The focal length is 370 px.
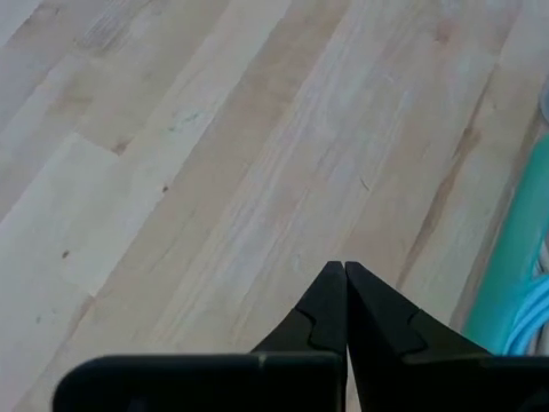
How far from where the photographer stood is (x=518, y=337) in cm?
20.7

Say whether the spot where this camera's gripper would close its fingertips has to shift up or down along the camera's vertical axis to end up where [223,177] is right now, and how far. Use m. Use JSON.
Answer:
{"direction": "up", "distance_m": 0.042}

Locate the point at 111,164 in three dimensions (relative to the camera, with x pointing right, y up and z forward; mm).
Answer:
(-127, 33, 301)

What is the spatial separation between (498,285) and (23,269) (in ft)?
1.11

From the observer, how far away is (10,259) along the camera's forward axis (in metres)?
0.28

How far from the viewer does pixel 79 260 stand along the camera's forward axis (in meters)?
0.28

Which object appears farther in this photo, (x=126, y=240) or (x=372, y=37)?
(x=372, y=37)

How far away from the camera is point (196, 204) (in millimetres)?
291

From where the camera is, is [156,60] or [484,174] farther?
[156,60]

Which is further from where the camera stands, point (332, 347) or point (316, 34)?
point (316, 34)

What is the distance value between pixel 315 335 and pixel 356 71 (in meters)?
0.29

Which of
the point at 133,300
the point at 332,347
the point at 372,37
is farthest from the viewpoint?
the point at 372,37

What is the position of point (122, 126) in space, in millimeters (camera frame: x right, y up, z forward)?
(-121, 64, 310)

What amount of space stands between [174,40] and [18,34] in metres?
0.13

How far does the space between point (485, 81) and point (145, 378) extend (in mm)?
358

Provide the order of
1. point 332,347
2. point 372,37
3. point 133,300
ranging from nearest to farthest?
point 332,347
point 133,300
point 372,37

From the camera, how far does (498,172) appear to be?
287 millimetres

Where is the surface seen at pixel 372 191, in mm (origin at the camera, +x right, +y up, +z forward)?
(78, 11, 288)

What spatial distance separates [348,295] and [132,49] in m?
0.32

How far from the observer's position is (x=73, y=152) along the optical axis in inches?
12.01

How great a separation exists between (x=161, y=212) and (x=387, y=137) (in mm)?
188

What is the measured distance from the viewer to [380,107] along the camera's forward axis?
1.004 feet

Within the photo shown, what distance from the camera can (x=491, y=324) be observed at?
0.729 feet

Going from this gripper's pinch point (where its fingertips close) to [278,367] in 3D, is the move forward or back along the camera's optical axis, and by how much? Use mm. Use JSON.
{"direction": "back", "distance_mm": 73}

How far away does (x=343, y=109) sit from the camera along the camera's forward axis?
307 mm

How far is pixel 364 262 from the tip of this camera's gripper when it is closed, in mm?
174

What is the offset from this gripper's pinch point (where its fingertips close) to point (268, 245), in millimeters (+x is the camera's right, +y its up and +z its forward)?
(-24, -10, 172)
